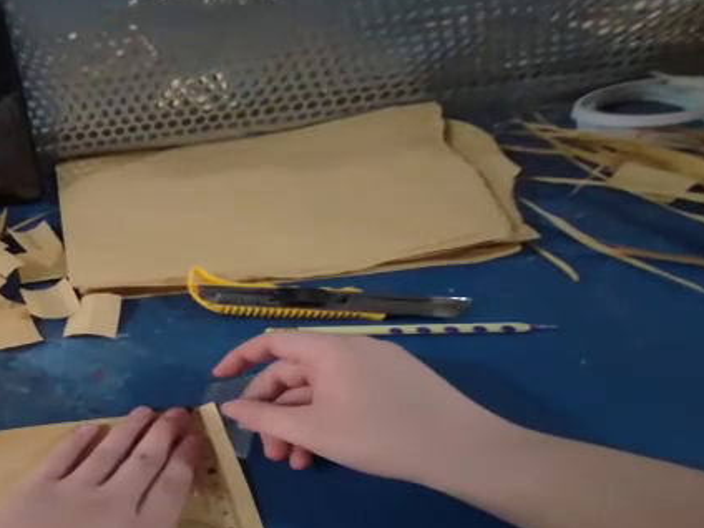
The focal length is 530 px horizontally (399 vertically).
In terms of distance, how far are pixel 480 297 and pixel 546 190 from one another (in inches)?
5.44

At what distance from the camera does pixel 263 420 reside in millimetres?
262

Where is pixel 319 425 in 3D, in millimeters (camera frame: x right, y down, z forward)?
(-6, 95, 260)

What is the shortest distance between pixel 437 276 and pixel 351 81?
240 millimetres

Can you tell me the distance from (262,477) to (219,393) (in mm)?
66

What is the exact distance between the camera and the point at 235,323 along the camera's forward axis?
36.1cm

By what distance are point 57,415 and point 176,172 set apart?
29.3 centimetres

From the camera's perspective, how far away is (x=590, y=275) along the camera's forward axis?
454mm

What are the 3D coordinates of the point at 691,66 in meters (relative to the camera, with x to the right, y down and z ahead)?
(0.219, -0.174, 0.649)

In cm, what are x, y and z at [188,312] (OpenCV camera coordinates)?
(-9.3, 3.3, 35.7)

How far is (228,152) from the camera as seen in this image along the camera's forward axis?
501 mm

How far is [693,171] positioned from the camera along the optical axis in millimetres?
537

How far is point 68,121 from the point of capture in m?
0.457

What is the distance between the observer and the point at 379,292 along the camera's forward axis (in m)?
0.391

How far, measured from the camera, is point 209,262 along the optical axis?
0.392 m

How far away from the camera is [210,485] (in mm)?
256

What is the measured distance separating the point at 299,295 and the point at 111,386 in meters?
0.139
